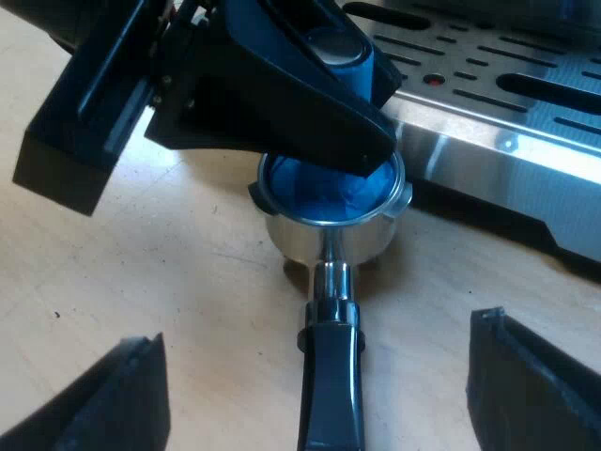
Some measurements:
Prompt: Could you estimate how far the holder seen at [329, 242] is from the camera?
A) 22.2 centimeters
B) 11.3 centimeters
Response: A) 22.2 centimeters

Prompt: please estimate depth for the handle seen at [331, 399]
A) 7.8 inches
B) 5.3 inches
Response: A) 7.8 inches

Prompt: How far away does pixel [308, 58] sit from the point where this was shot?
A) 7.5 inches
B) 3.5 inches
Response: A) 7.5 inches

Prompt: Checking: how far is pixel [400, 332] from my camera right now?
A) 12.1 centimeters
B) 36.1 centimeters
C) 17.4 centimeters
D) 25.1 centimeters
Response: D) 25.1 centimeters

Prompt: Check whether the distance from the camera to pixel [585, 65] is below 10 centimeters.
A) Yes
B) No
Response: B) No

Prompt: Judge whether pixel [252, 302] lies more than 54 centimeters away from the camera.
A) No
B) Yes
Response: A) No

